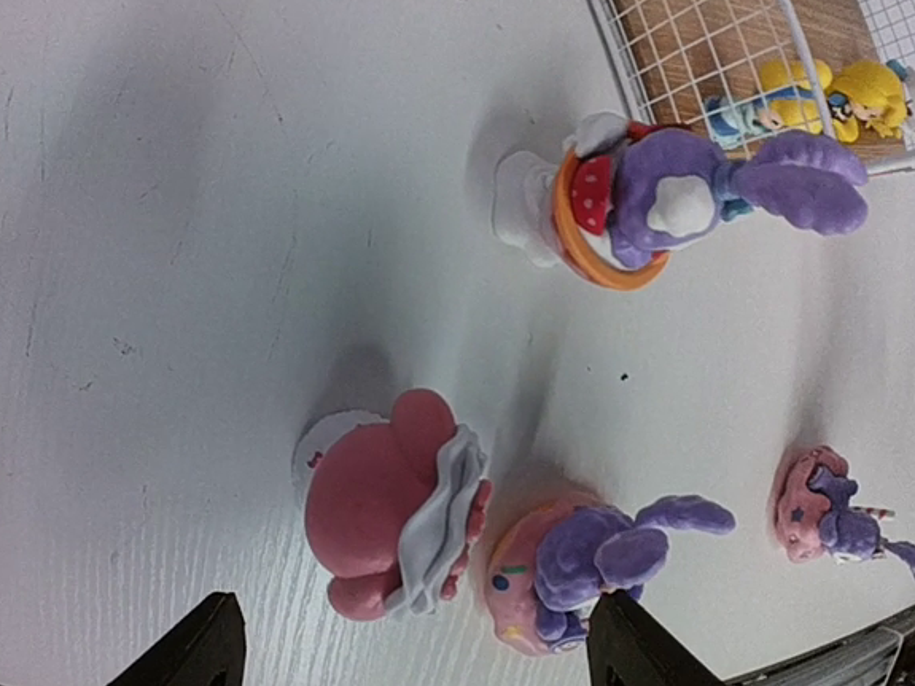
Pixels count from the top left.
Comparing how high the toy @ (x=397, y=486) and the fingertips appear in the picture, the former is higher.
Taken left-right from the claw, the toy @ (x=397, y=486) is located 0.5 cm left.
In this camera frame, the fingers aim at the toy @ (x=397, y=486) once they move up.
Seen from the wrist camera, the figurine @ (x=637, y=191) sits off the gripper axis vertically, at 7.0 cm up.
